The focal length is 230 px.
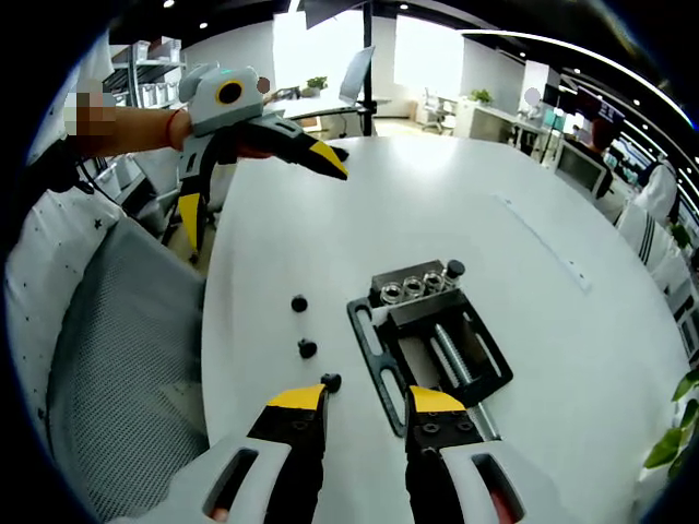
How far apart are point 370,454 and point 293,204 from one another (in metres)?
0.393

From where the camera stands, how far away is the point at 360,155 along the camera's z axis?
1.812 ft

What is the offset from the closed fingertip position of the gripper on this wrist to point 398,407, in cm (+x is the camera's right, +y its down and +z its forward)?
(2.9, 5.3, 5.9)

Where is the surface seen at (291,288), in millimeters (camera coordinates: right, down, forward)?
(-84, 10, 272)

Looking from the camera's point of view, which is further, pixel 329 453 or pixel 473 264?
pixel 473 264

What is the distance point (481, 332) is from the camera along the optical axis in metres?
0.229

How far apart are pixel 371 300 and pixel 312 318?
0.219ft

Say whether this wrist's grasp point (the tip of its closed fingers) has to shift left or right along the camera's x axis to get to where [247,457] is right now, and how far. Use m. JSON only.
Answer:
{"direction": "left", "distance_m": 0.040}

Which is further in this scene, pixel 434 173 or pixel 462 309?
pixel 434 173

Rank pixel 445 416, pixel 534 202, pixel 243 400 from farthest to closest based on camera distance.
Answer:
pixel 534 202 → pixel 243 400 → pixel 445 416

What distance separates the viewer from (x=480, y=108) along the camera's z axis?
2474mm

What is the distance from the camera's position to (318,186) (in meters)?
0.438

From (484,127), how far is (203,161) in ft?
13.660

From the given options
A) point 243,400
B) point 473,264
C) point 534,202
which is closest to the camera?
point 243,400

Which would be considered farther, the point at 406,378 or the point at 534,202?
the point at 534,202

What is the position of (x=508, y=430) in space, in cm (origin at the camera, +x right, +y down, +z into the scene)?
(14.7, 15.0, 16.0)

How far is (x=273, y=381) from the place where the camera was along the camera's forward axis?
20.0 cm

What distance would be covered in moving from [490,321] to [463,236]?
0.154 meters

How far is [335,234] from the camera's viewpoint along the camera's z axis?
0.337 meters

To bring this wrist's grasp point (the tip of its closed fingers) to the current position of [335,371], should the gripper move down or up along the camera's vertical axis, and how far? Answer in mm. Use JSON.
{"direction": "down", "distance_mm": 26}

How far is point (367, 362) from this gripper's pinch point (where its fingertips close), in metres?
0.088

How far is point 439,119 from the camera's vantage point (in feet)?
10.899

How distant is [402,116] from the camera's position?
3.840m

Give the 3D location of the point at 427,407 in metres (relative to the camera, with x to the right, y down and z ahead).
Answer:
(0.027, 0.052, 0.082)

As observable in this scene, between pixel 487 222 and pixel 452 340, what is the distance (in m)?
0.281

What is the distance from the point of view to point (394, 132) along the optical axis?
320.8 cm

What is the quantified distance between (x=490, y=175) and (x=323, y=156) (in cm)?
53.7
